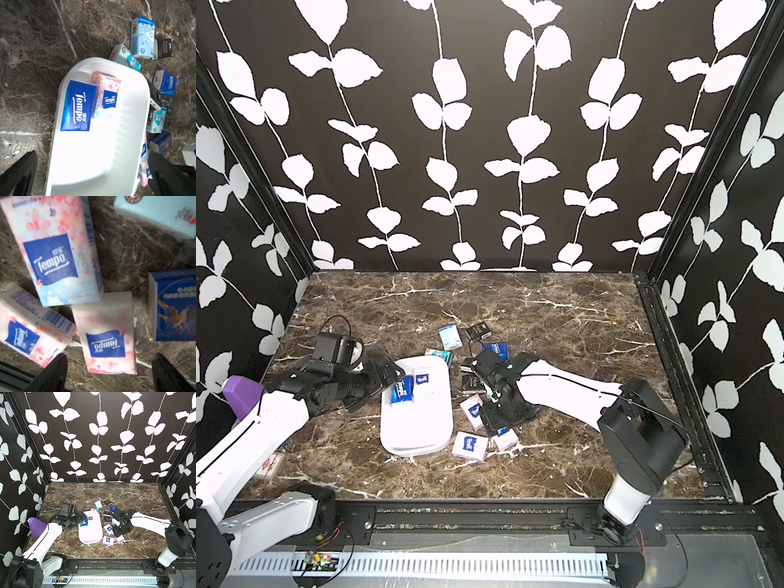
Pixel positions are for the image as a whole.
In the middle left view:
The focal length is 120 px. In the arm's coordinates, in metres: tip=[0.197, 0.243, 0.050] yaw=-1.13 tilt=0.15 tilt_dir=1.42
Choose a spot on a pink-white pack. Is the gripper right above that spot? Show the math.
Pink-white pack: at (105, 333)
Where the gripper would land: (110, 343)
Offset right in the picture ≈ -0.005 m
Offset up in the picture ≈ 0.011 m
Picture right, in the arm's axes = (cos(yaw), sin(yaw)) = (cos(-1.13), sin(-1.13)) = (0.427, -0.904)
Picture up, in the arm's axes = (-sin(yaw), cos(yaw)) = (0.904, 0.427)
Move = offset right · picture right + offset up · picture up = -0.005 · (0.427, -0.904) + 0.011 · (0.904, 0.427) = (0.008, 0.009) m
New position = tip + move = (0.197, 0.243) + (0.008, 0.009) = (0.205, 0.252) m
Distance to move = √(0.008² + 0.009²) = 0.012 m
Lined up (within 0.02 m)? 0.012 < 0.02, so yes
